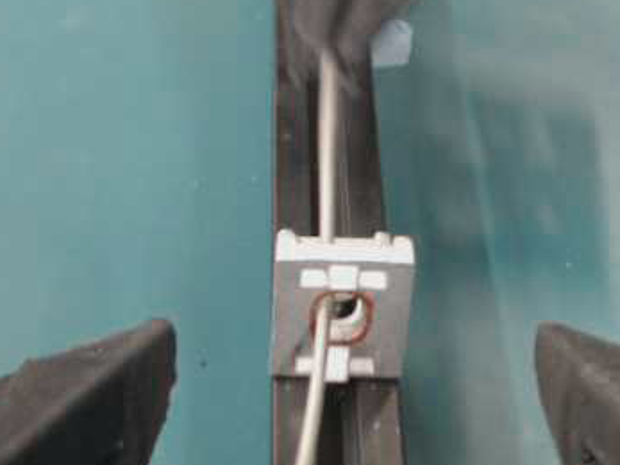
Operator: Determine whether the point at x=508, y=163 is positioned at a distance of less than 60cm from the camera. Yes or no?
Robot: Yes.
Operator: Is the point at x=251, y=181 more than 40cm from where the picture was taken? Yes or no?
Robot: No.
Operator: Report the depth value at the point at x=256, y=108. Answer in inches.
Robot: The depth is 10.9in.
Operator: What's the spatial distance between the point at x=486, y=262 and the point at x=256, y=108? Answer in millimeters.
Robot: approx 69mm
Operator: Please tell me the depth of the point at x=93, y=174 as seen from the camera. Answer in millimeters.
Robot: Its depth is about 259mm.
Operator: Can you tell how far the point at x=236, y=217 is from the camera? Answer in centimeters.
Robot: I'd estimate 25.3cm.
